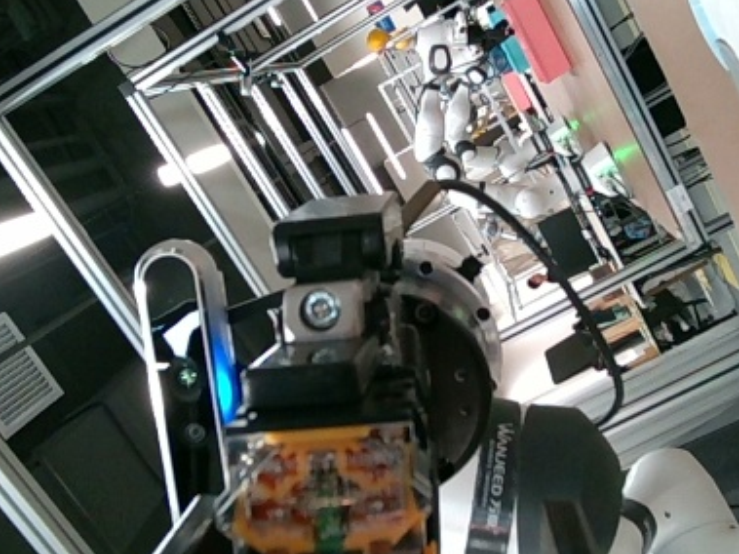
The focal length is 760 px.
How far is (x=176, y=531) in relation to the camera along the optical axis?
14.2cm

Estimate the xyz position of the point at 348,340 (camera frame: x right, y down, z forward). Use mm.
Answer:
(-5, 15, 177)

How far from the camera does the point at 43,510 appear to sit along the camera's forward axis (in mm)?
1127

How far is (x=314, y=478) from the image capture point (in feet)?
0.508

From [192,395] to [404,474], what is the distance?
155 millimetres

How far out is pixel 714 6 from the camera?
1.550ft

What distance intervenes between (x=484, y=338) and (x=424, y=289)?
35mm

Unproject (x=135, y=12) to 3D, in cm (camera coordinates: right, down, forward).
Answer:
(-50.5, -57.6, 167.8)

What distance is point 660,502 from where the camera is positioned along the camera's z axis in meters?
0.834

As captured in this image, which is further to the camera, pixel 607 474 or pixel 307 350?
pixel 607 474

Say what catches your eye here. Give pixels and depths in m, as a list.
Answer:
- switch [326,500]: 0.155 m

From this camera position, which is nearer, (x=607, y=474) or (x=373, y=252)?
(x=373, y=252)

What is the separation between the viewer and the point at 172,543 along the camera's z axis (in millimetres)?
138

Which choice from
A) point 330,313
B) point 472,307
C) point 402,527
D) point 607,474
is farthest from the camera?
point 607,474

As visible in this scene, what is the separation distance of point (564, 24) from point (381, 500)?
7.762ft

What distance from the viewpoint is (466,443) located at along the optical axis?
0.331 metres

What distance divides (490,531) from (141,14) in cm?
156.8

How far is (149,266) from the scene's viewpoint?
303mm
